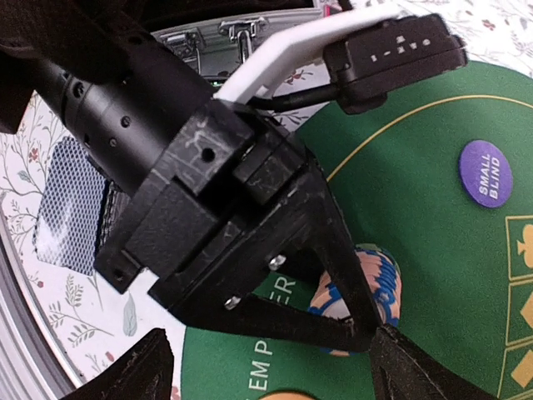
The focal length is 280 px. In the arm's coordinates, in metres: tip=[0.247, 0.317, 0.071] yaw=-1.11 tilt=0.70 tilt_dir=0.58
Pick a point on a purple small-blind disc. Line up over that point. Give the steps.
Purple small-blind disc: at (485, 171)
Where the gripper would land: (271, 343)
Gap right in the image ~ 0.141 m
Gap up in the image ~ 0.079 m
Image right, in the arm's axes = (cos(yaw), sin(yaw)) = (cos(-1.11), sin(-1.11)) = (0.445, -0.896)
Image up, in the arm's axes = (-sin(yaw), cos(yaw)) = (0.896, 0.445)
Move = gap right * image right + gap up * image up = 0.141 * (0.445, -0.896) + 0.079 * (0.896, 0.445) = (0.134, -0.091) m
Goal = tip + move = (0.247, 0.317) + (0.134, -0.091) = (0.381, 0.226) m
Length of the move = sqrt(0.134**2 + (-0.091)**2) = 0.162 m
Lined up before the move (within 0.02 m)? 0.162 >= 0.02, so no
